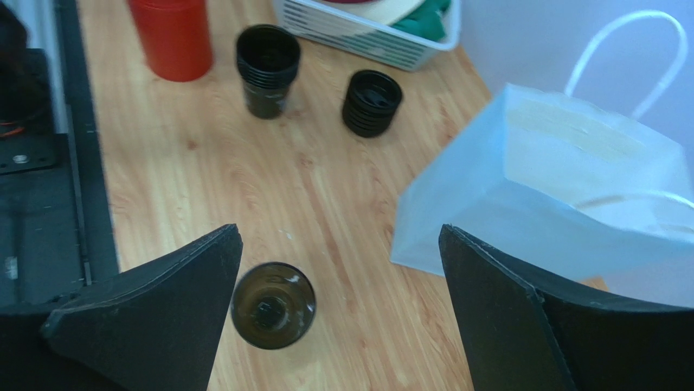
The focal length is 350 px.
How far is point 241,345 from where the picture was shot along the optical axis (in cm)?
42.5

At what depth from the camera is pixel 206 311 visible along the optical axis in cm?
11.3

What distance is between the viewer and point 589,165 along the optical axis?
1.045 feet

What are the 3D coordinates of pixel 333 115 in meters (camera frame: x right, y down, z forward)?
(-0.015, -0.135, 0.603)

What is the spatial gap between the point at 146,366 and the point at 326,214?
446 mm

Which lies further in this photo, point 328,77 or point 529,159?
point 328,77

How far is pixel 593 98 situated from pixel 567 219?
0.363m

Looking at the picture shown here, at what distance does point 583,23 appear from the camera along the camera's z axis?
0.536 meters

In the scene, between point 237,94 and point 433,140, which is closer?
point 237,94

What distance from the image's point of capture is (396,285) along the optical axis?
50.5 centimetres

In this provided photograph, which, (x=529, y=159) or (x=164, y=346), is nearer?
(x=164, y=346)

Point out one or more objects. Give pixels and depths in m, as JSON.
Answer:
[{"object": "takeout coffee", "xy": [272, 306], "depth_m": 0.450}]

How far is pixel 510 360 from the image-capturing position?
0.293 ft

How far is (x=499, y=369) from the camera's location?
0.095m

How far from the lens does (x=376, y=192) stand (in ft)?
1.841

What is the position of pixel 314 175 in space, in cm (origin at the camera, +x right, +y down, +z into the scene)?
(-4.3, -2.9, 54.7)

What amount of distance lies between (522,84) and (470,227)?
0.427m

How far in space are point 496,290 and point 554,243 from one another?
29.7cm
